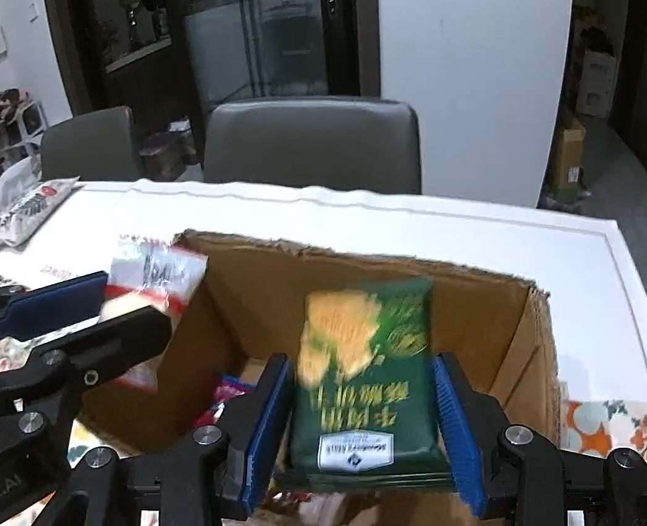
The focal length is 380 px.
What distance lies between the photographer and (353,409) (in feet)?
0.330

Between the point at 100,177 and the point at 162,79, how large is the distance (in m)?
1.734

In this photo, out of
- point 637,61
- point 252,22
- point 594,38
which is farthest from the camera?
point 594,38

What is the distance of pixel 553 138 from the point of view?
44.36 inches

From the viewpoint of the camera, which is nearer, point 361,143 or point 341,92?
point 361,143

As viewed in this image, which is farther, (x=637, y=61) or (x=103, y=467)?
(x=637, y=61)

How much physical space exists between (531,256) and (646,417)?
237 millimetres

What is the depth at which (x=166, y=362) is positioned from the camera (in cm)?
24.6

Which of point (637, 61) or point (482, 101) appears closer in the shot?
point (482, 101)

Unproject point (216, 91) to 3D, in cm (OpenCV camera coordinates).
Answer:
(-46.4, -71.4, 145.6)

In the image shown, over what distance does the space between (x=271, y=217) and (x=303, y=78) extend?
101.3 cm

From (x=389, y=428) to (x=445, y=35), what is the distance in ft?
3.927

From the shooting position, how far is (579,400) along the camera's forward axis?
0.882 feet

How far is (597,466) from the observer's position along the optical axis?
0.194 feet

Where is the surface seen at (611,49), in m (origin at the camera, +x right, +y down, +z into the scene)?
(2.360, -1.812, 2.154)

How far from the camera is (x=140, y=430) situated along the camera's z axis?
21.9 cm

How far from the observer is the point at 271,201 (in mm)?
556

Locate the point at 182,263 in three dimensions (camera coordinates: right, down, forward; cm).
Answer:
(-6.0, 0.0, 15.5)

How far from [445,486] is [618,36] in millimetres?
3557

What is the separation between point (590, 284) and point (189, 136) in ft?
7.563

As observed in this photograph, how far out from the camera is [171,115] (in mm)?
2288

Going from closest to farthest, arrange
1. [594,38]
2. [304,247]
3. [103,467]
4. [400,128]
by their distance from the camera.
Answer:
[103,467] → [304,247] → [400,128] → [594,38]

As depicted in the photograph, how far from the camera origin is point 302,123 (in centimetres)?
57.9
